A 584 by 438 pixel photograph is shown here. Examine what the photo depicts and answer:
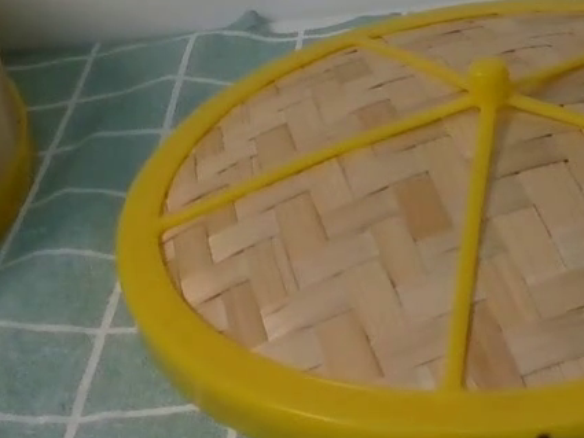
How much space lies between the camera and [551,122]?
0.40 metres

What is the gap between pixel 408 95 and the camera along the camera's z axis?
0.43 metres

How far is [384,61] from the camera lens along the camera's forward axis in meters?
0.46

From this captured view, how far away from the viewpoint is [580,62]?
43.6cm

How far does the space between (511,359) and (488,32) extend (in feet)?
0.61

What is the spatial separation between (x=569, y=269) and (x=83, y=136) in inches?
9.00

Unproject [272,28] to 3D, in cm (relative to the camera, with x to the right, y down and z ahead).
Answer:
(-0.9, -8.7, 57.1)

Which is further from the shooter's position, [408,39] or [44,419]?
[408,39]

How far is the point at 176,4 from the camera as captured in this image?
1.884 feet

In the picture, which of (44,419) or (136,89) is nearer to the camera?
(44,419)

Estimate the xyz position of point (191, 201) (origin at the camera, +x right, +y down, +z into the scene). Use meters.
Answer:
(-0.032, -0.006, 0.415)

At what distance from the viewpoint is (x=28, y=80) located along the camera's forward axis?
1.843 ft

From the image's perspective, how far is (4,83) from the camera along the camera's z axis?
48.0cm

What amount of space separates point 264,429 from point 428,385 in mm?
45

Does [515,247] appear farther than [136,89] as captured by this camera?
No

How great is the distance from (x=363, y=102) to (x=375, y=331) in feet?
0.40

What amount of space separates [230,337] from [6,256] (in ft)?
0.38

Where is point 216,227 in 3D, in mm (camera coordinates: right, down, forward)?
(-23, 3, 396)

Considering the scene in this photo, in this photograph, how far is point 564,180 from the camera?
1.234 feet

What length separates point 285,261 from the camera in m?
0.37

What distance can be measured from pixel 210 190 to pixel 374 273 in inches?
3.17
